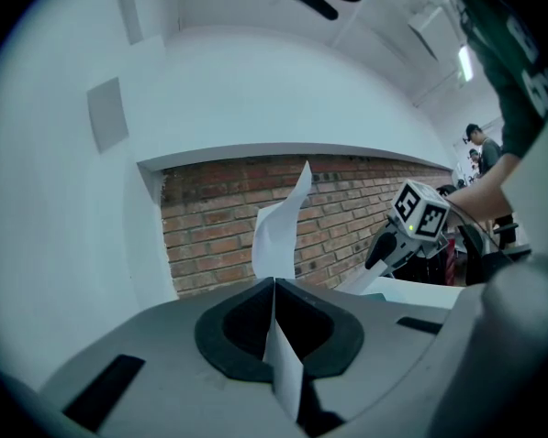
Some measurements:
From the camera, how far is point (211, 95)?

Depth: 430 mm.

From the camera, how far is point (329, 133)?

Depth: 560 mm.

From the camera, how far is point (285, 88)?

Depth: 537 mm.

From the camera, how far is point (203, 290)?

Depth: 472 mm.

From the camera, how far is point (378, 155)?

Depth: 755 mm.

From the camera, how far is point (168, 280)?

Depth: 427 mm.

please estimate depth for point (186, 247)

483 mm, roughly.

